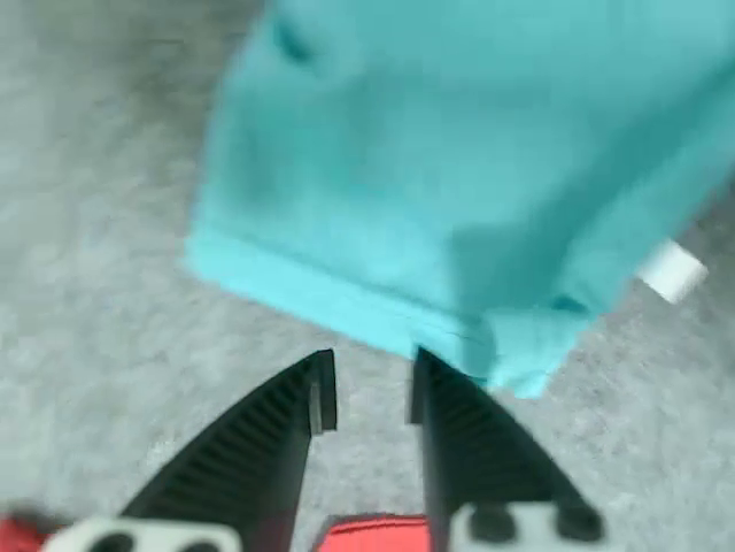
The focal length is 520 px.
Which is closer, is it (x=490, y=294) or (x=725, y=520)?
(x=490, y=294)

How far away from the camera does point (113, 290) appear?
0.191 metres

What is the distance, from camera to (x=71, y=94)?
16.6 centimetres

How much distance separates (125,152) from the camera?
0.564ft

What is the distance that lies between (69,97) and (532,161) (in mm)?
149

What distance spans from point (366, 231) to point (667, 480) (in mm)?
159

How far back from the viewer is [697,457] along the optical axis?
20.4cm

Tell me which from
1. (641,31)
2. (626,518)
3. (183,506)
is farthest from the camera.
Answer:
(626,518)

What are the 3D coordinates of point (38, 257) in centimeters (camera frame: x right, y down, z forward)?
(-11.8, -0.7, 18.8)

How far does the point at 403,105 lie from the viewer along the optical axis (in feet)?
0.528

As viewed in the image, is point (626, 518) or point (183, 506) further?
point (626, 518)

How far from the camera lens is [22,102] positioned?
167mm

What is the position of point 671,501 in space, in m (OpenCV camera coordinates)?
(0.125, 0.092, 0.213)

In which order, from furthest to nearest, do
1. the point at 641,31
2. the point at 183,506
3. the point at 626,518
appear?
the point at 626,518, the point at 641,31, the point at 183,506

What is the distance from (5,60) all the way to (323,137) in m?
0.103

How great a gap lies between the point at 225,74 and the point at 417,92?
0.060m

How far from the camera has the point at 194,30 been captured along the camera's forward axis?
0.515 feet

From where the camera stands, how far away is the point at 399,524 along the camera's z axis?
223 millimetres

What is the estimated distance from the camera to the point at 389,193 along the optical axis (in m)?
0.170

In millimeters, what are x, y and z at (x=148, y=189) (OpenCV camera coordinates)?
(-74, -30, 176)

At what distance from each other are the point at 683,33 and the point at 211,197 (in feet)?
0.494

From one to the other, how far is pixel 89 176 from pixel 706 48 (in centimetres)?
19.7
